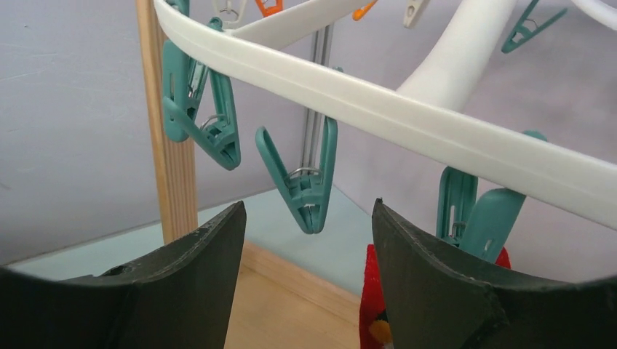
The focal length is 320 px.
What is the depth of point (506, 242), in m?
0.47
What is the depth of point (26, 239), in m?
0.56
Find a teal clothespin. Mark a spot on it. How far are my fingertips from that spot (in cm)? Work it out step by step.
Where the fingertips would meet: pixel (307, 210), depth ≈ 14.9 cm
Teal clothespin: pixel (495, 211), depth ≈ 10.0 cm
Ahead = object depth - fingertip depth = 10.0 - 14.9 = -4.9 cm
Right of the fingertips ≈ 6.1 cm
Down from the fingertips ≈ -0.5 cm
Straight-line distance = √(ahead² + right² + down²) = √((-4.9)² + 6.1² + (-0.5)²) = 7.8 cm
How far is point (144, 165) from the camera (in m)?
0.62
